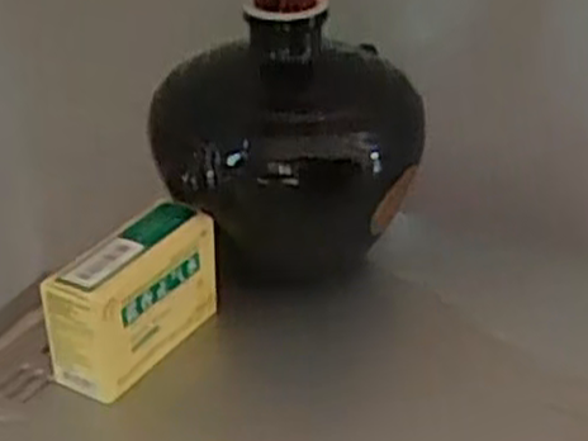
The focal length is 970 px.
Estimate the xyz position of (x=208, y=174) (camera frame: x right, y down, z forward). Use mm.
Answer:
(-49, -26, 561)

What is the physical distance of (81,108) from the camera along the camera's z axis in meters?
0.927

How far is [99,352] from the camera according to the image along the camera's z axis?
1.673 feet

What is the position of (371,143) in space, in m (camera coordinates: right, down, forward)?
(0.044, -0.043, 0.555)

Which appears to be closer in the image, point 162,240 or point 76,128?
point 162,240

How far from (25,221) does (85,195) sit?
0.099 meters

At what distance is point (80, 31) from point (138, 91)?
0.326 ft

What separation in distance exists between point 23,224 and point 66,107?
26.0 cm

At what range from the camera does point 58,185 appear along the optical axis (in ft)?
3.538

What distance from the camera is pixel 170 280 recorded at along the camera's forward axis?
54.3 cm

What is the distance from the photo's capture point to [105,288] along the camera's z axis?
49.2cm

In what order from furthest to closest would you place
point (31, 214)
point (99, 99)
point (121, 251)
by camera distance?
point (31, 214) > point (99, 99) > point (121, 251)

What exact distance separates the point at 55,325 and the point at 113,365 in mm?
38

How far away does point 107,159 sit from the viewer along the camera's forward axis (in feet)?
3.339

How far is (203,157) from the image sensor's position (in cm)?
54.8

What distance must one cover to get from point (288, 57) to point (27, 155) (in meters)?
0.554

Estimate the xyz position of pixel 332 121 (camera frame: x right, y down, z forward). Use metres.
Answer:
(0.022, -0.056, 0.550)

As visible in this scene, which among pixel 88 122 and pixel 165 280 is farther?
pixel 88 122

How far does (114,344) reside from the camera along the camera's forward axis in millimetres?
514

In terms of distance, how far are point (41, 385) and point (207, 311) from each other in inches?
4.17

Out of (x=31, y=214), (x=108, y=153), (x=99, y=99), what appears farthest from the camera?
(x=31, y=214)

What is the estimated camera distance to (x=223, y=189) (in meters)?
0.563
